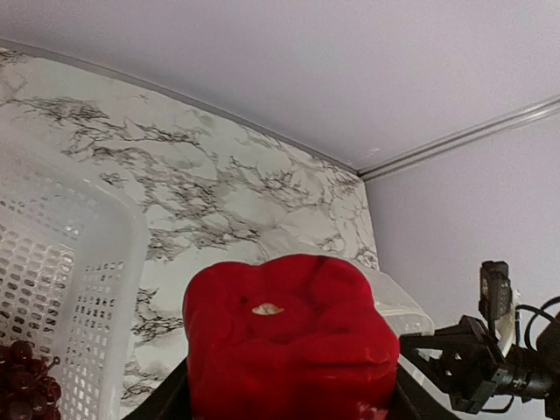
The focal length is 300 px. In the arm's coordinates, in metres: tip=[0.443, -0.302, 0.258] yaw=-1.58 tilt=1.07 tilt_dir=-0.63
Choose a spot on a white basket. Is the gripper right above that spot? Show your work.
White basket: pixel (74, 235)
Going straight down, the gripper lands at: (113, 330)
Gap right in the picture ≈ -0.054 m
Gap up in the picture ≈ 0.091 m
Picture right, in the arm's axes = (cos(yaw), sin(yaw)) = (cos(-1.58), sin(-1.58)) = (-0.009, -1.000)
Picture up, in the arm's axes = (-sin(yaw), cos(yaw)) = (1.000, -0.009)
Move = gap right × picture right + gap up × picture up = -0.054 × (-0.009, -1.000) + 0.091 × (1.000, -0.009) = (0.091, 0.053) m
New position = tip + move = (0.443, -0.302) + (0.091, 0.053) = (0.534, -0.249) m
Length of the move = √(0.091² + 0.053²) = 0.105 m
Lined up (within 0.02 m)? 0.105 ≥ 0.02, so no
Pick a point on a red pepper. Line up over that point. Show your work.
Red pepper: pixel (290, 340)
Going straight down, the gripper lands at: (113, 330)
Gap right in the picture ≈ -0.019 m (measured parallel to the ground, though from here the point appears right of the landing spot)
Gap up in the picture ≈ 0.012 m (measured parallel to the ground, though from here the point appears below the landing spot)
Picture right, in the arm's axes = (cos(yaw), sin(yaw)) = (cos(-1.58), sin(-1.58)) = (-0.009, -1.000)
Picture up, in the arm's axes = (-sin(yaw), cos(yaw)) = (1.000, -0.009)
Move = gap right × picture right + gap up × picture up = -0.019 × (-0.009, -1.000) + 0.012 × (1.000, -0.009) = (0.012, 0.019) m
New position = tip + move = (0.443, -0.302) + (0.012, 0.019) = (0.455, -0.283) m
Length of the move = √(0.012² + 0.019²) = 0.022 m
Lined up before moving (within 0.02 m)? 0.022 ≥ 0.02, so no
